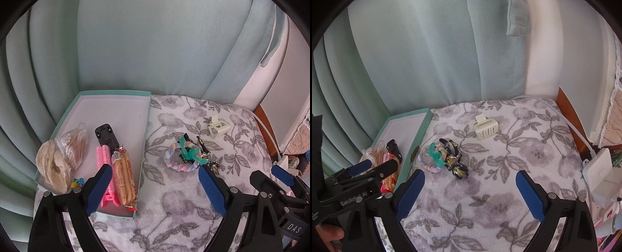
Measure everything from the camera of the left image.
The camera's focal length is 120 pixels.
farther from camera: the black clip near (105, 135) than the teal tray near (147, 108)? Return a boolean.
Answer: false
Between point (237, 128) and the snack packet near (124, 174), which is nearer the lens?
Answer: the snack packet near (124, 174)
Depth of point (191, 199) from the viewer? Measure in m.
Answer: about 0.187 m
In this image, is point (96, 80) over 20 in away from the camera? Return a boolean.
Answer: false
